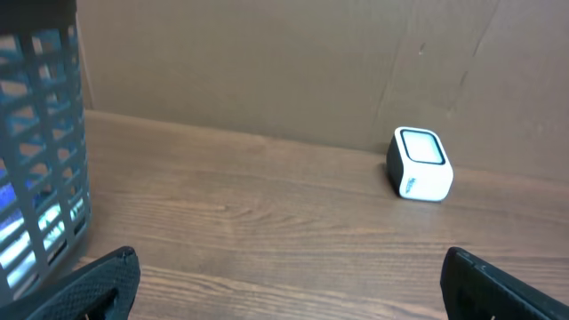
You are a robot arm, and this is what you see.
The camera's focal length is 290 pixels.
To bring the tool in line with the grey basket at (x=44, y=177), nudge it left.
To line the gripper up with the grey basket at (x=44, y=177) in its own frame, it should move 19 cm left and 4 cm down.
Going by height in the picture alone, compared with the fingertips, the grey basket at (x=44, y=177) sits higher.
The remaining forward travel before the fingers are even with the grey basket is 12 cm.
